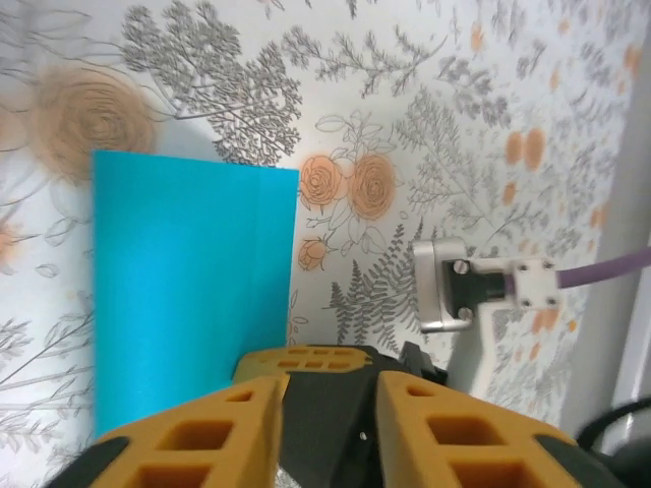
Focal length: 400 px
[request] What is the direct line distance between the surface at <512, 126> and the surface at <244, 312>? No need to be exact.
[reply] Roughly 11 in.
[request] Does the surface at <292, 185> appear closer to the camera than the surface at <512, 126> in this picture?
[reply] Yes.
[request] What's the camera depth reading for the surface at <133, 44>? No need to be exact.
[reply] Roughly 6 in.
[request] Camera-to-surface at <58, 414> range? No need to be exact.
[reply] Roughly 6 in.
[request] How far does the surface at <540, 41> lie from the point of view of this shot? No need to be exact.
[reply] Roughly 13 in.
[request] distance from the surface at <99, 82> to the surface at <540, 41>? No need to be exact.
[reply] Roughly 14 in.
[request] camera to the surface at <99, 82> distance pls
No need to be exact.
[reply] Roughly 6 in.
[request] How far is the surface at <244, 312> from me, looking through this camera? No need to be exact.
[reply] Roughly 8 in.
